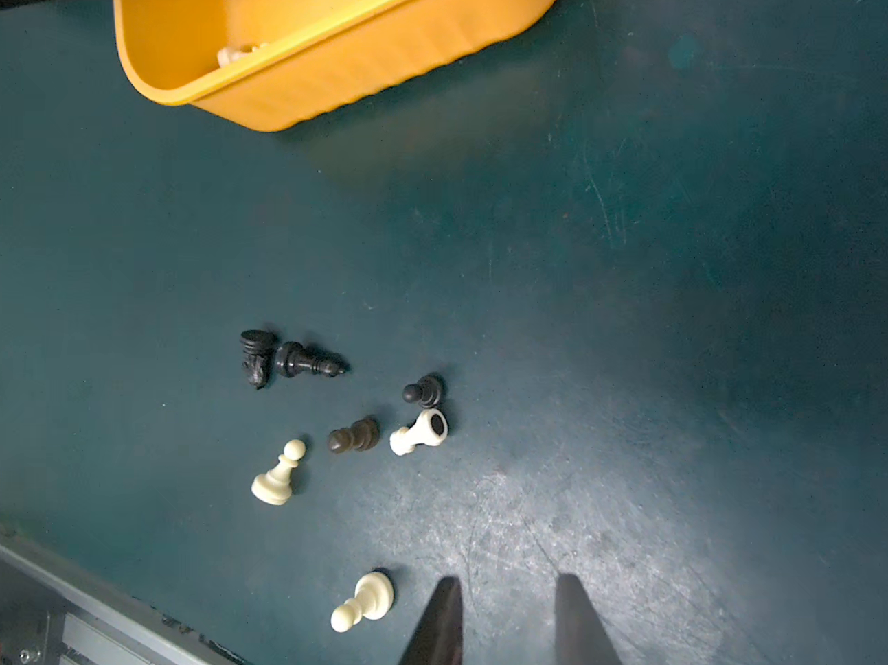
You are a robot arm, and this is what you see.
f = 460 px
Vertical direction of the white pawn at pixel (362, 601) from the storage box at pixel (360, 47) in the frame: down
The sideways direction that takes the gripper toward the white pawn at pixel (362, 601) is left.
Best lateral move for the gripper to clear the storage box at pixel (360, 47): right.
